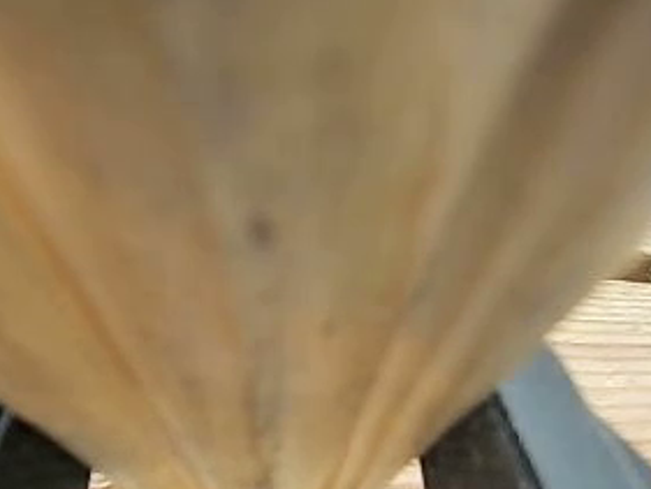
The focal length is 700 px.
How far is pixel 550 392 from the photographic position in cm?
7.0

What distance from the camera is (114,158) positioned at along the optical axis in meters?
0.043

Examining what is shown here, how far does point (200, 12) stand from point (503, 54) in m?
0.018

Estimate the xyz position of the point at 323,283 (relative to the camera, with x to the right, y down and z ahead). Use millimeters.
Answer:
(0, 3, 53)

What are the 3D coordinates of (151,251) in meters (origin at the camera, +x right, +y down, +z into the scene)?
(-0.012, 0.001, 0.049)

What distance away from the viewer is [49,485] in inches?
2.81

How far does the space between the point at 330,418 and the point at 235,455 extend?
1.1 centimetres

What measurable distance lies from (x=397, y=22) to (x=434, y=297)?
24 millimetres

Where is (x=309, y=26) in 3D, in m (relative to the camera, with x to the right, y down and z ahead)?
(-0.001, -0.012, 0.038)

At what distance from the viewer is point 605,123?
47 mm

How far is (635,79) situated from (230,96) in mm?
25

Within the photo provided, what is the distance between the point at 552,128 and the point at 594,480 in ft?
0.110

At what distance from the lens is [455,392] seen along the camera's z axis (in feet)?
0.221

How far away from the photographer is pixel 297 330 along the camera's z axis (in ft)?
0.187

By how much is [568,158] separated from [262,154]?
0.020 metres

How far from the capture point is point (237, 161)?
44 millimetres

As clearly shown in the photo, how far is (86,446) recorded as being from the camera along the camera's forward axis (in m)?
0.070

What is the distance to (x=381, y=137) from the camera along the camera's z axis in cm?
4.4
